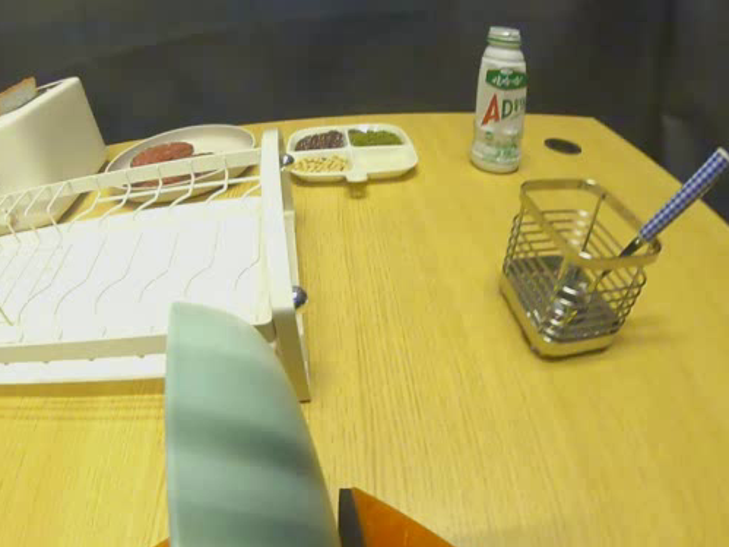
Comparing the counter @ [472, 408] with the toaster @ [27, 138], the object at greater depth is the toaster.
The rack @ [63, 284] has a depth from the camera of 383 millimetres.
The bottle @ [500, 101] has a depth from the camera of 489 millimetres.
